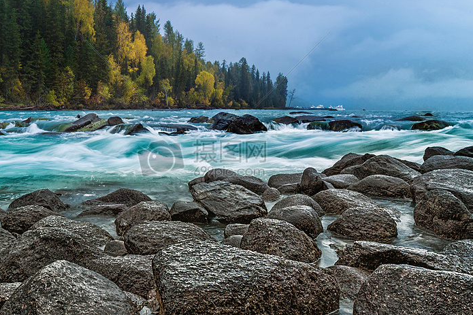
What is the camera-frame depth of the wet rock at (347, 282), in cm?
264.9
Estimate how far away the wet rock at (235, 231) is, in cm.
405.5
